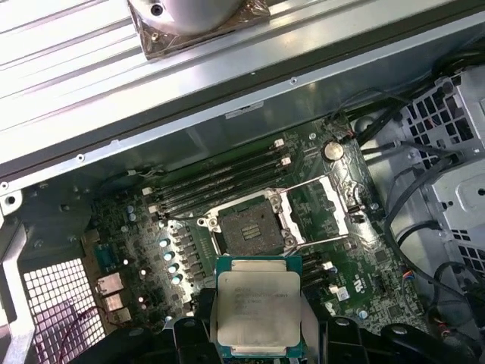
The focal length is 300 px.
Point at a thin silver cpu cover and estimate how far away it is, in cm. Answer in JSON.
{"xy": [258, 302], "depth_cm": 15.5}
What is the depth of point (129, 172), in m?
0.286
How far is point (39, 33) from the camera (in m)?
0.368
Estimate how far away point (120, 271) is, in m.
0.301
